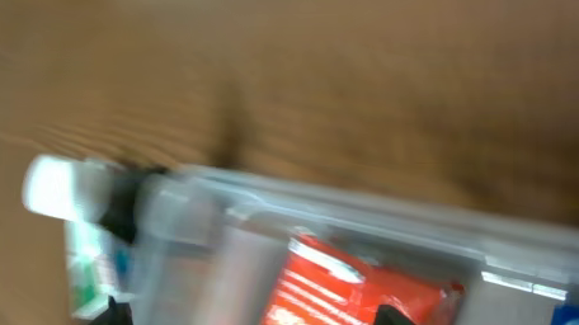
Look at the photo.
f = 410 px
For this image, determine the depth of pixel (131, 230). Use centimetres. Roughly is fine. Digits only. 21
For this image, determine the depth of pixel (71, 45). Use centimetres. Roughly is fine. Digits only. 50
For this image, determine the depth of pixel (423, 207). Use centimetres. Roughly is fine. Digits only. 20
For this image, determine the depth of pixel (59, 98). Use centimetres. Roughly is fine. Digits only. 48
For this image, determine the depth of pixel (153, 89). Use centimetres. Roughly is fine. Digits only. 37
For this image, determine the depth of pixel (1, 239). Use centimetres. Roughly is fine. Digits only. 48
